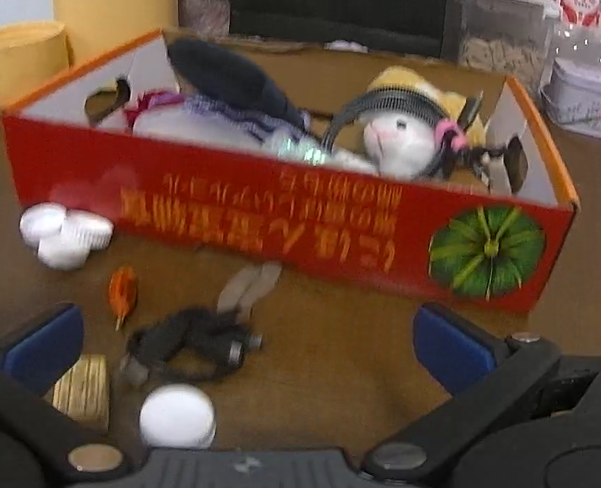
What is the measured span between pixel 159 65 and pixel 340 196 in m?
0.285

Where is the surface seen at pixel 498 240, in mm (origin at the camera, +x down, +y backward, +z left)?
(0, -238, -96)

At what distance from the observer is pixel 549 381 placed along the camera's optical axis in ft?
0.274

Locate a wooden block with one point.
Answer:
(82, 389)

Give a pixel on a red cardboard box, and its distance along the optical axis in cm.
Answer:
[292,213], 25.6 cm

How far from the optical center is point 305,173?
240 millimetres

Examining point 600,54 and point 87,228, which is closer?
point 87,228

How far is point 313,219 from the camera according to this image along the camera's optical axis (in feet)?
0.838

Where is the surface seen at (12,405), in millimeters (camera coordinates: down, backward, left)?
(25, -65, 41)

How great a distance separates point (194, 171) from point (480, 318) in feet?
0.547

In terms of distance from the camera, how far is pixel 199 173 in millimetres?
254

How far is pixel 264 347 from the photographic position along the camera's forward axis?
0.237 metres

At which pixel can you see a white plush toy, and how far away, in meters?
(398, 139), 0.308 meters

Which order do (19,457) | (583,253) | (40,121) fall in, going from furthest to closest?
(583,253) → (40,121) → (19,457)

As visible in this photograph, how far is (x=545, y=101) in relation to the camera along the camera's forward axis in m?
0.532

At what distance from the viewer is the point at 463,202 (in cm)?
23.1

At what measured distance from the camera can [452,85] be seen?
41.4 centimetres

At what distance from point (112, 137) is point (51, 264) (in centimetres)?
8.0

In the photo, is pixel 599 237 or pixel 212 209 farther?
pixel 599 237

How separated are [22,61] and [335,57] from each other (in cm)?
28.2
